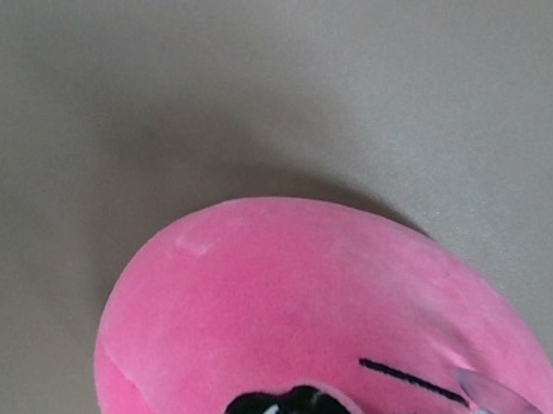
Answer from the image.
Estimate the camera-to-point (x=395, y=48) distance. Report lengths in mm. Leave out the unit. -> 264
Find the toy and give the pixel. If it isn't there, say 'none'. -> (x=287, y=304)
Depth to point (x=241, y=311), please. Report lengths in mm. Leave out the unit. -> 215
